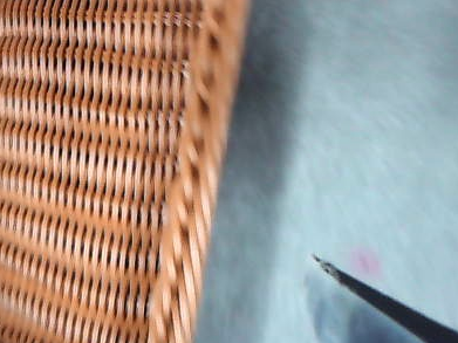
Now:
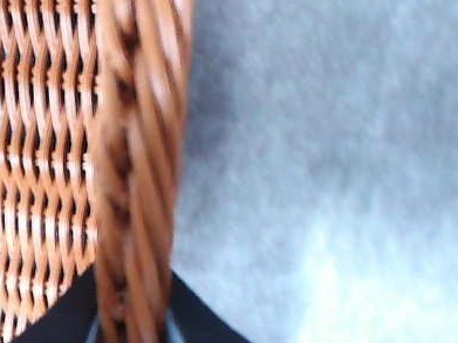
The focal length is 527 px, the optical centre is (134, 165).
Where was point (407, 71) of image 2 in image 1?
[345, 57]
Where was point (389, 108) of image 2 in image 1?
[337, 79]
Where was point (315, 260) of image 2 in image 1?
[298, 180]
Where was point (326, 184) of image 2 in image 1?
[303, 129]
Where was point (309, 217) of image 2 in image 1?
[294, 151]
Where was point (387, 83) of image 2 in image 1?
[334, 65]
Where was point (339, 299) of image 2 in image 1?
[314, 204]
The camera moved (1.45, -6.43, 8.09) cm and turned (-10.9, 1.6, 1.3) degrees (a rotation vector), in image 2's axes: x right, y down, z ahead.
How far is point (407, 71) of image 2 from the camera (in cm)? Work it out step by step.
In image 1: (345, 57)
Lens distortion: small
Corrected for the turn = (345, 57) rotated by (10.9, -1.6, -1.3) degrees = (336, -56)
Shift in y = -56 - 71 = -127 px
Pixels from centre = -56 - 165 = -221 px
Depth = (focal length * move down - pixels from centre * move ahead) / shift = (527 * (-6.43) - (-221) * 8.09) / (-127) = (-3388.61 - (-1787.89)) / (-127) = -1600.72 / (-127) = 12.6 cm
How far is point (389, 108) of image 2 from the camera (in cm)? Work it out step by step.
In image 1: (337, 79)
Lens distortion: small
Corrected for the turn = (337, 79) rotated by (10.9, -1.6, -1.3) degrees = (327, -32)
Shift in y = -32 - 108 = -140 px
Pixels from centre = -32 - 165 = -197 px
Depth = (focal length * move down - pixels from centre * move ahead) / shift = (527 * (-6.43) - (-197) * 8.09) / (-140) = (-3388.61 - (-1593.73)) / (-140) = -1794.88 / (-140) = 12.8 cm
